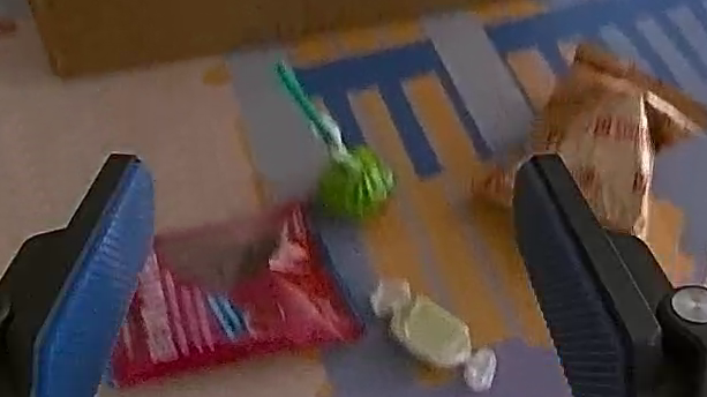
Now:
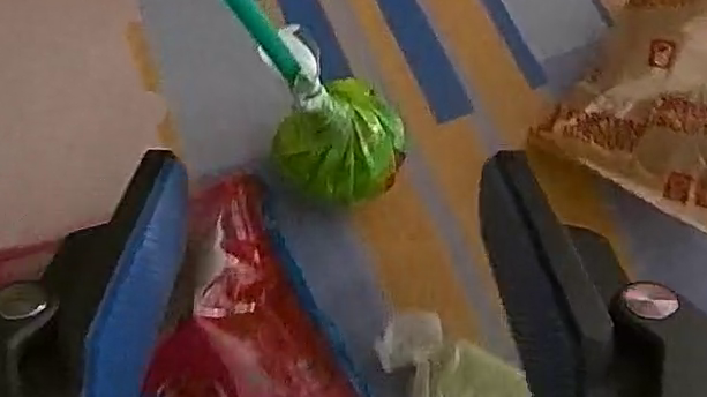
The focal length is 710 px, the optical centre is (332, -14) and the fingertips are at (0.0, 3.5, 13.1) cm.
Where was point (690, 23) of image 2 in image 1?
[574, 119]
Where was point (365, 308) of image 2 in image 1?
[366, 275]
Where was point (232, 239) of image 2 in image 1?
[292, 233]
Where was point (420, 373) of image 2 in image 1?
[396, 314]
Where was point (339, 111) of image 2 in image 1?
[354, 165]
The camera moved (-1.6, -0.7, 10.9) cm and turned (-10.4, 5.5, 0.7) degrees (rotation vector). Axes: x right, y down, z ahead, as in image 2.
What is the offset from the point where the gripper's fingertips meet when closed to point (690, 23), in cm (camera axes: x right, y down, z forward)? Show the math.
Same point in image 1: (574, 119)
Lens distortion: noticeable, but triangulation still works here
Corrected for the turn = (574, 119) rotated by (10.4, -5.5, -0.7) degrees = (497, -16)
Shift in x = 497 − 690 = -193 px
Pixels from centre = 497 − 332 = 165 px
Depth = (focal length × move right − pixels from centre × move ahead) ÷ shift = (710 × (-1.6) − 165 × 10.9) ÷ (-193) = (-1136 − 1798.5) ÷ (-193) = -2934.5 ÷ (-193) = 15.2 cm
Right of the camera ≈ 8.4 cm
Down from the camera ≈ 0.9 cm
From the fingertips = (right, down, depth) − fingertips = (8.4, 0.9, 15.2) − (0.0, 3.5, 13.1) = (8.4, -2.6, 2.1) cm
Between the fingers? no
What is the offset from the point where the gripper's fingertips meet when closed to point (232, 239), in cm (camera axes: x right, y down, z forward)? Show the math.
Same point in image 1: (292, 233)
Lens distortion: noticeable, but triangulation still works here
Corrected for the turn = (292, 233) rotated by (10.4, -5.5, -0.7) degrees = (228, 98)
Shift in y = 98 − 239 = -141 px
Pixels from centre = 98 − (-14) = 112 px
Depth = (focal length × move down − pixels from centre × move ahead) ÷ shift = (710 × (-0.7) − 112 × 10.9) ÷ (-141) = (-497 − 1220.8) ÷ (-141) = -1717.8 ÷ (-141) = 12.2 cm
Right of the camera ≈ -1.8 cm
Down from the camera ≈ 4.6 cm
From the fingertips = (right, down, depth) − fingertips = (-1.8, 4.6, 12.2) − (0.0, 3.5, 13.1) = (-1.8, 1.1, -0.9) cm
Between the fingers? yes
